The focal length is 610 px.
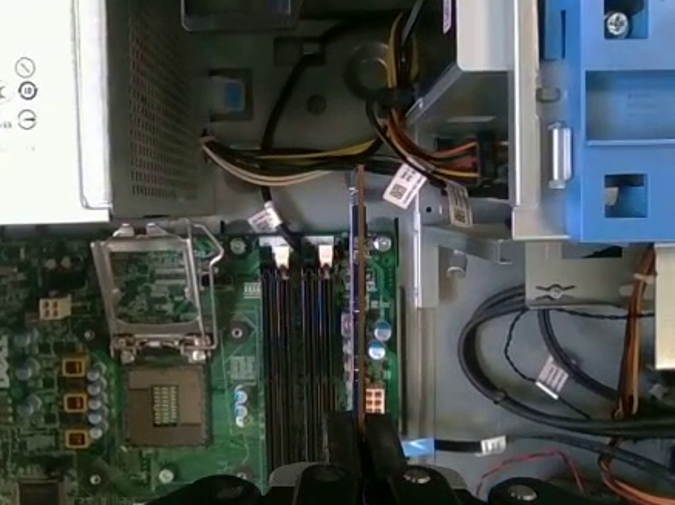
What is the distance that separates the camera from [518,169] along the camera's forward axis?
155mm

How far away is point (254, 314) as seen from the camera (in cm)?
30.4

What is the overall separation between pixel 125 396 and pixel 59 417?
37 mm

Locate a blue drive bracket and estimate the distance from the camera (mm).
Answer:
(641, 67), 148 mm

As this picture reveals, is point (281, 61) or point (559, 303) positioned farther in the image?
point (281, 61)

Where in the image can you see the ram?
(359, 314)

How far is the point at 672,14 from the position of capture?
0.147m

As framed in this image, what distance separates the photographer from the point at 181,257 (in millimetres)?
300

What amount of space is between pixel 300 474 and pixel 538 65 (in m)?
0.114

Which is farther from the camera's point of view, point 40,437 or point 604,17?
point 40,437

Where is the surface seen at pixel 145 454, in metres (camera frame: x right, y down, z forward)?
(-0.098, 0.103, 0.309)

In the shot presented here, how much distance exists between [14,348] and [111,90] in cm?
19.8

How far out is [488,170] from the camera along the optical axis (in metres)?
0.278

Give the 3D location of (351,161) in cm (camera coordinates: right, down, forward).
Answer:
(0.7, -4.5, 30.1)

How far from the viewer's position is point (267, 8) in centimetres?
15.8

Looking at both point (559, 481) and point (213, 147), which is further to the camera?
point (559, 481)

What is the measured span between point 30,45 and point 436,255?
8.22 inches

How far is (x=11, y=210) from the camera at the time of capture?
0.159 meters

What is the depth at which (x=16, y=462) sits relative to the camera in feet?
1.010

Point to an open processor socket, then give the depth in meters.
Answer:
(155, 329), 0.298 meters
